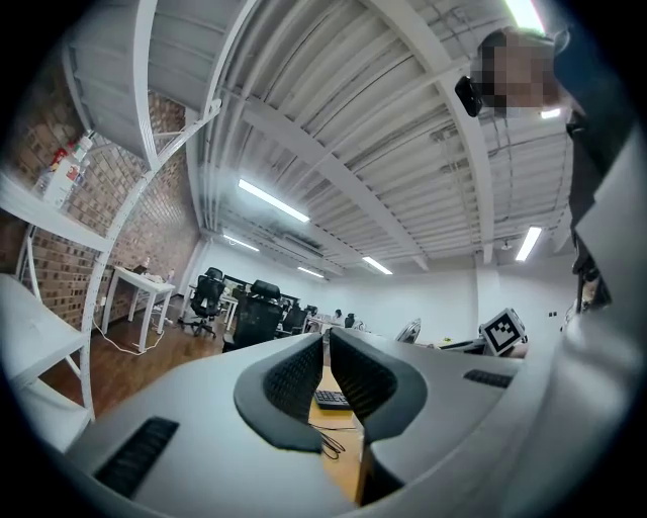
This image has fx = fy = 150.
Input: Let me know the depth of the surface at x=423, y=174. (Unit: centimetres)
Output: The surface at x=423, y=174 lies at roughly 166.1 cm from the camera.
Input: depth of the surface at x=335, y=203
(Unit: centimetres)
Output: The estimated depth of the surface at x=335, y=203 from the camera is 265.7 cm.
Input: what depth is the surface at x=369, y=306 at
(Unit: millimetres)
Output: Along the camera's viewing axis, the surface at x=369, y=306 is 4543 mm out.
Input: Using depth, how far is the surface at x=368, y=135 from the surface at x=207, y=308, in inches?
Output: The actual distance between the surface at x=368, y=135 and the surface at x=207, y=308 is close to 136.5 in.
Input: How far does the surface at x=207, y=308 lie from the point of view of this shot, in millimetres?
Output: The surface at x=207, y=308 lies at roughly 2195 mm from the camera.
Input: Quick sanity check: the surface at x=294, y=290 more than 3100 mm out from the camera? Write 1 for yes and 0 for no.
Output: 1
